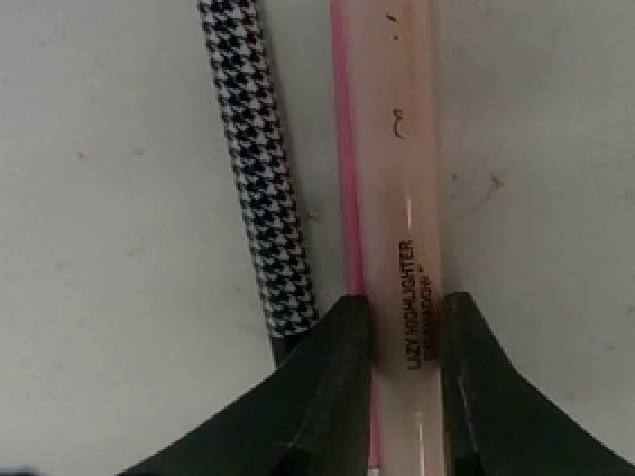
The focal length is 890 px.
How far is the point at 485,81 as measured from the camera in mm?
134

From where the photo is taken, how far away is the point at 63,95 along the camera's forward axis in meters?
0.162

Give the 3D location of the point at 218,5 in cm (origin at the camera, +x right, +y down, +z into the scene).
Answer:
(-1.5, -3.7, 14.3)

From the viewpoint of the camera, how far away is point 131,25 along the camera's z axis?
0.498ft

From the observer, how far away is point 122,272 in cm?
17.4

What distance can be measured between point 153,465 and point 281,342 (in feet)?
0.270

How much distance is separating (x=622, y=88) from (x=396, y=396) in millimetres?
64

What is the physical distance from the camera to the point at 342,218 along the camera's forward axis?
0.152 m

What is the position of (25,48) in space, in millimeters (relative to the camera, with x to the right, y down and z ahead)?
(-50, -33, 161)

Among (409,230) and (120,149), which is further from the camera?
(120,149)

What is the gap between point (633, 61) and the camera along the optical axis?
0.125m

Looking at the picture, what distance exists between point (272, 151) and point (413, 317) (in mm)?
36

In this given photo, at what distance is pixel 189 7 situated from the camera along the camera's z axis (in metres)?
0.147

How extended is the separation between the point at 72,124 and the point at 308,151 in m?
0.045

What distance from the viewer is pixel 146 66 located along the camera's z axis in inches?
6.06

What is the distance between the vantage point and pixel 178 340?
176mm

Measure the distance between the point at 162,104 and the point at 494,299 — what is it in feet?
0.216

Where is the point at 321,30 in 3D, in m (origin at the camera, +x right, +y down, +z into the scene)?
(0.001, -0.033, 0.140)

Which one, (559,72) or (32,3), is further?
(32,3)

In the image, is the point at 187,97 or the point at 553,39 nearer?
the point at 553,39

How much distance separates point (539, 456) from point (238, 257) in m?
0.092
